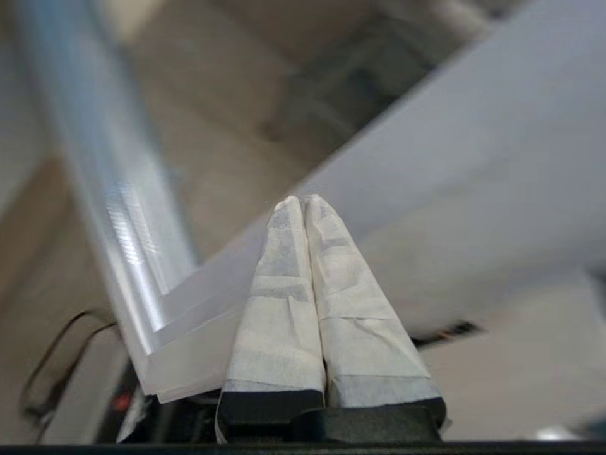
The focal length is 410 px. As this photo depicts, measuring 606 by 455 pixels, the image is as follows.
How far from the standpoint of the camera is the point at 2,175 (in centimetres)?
29.6

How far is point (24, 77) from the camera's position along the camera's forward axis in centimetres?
34.4

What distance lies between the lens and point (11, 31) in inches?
14.01

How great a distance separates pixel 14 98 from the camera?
0.327m

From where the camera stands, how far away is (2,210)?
28.6cm
